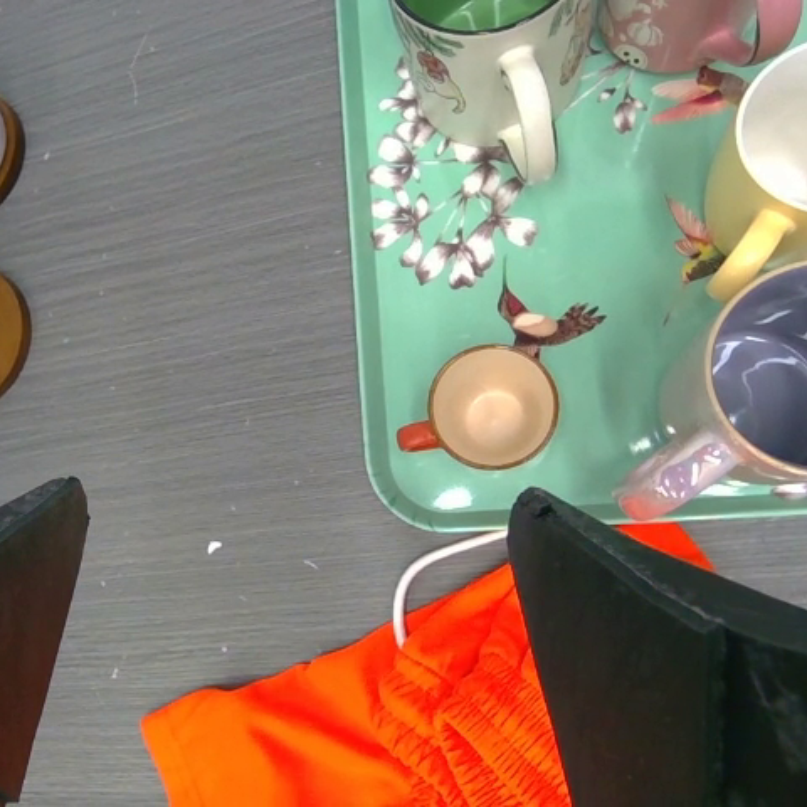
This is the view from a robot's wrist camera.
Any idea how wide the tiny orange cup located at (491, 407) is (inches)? Roughly 2.5 in.
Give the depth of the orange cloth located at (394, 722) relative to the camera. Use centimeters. About 37.2 cm.
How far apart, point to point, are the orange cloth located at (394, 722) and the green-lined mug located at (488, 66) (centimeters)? Somewhere around 33.5 cm.
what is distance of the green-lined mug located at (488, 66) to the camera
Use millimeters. It's 360 mm away.
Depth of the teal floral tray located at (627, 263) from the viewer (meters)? 0.412 m from the camera.
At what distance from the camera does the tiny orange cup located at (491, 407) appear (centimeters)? About 37.2 cm from the camera.
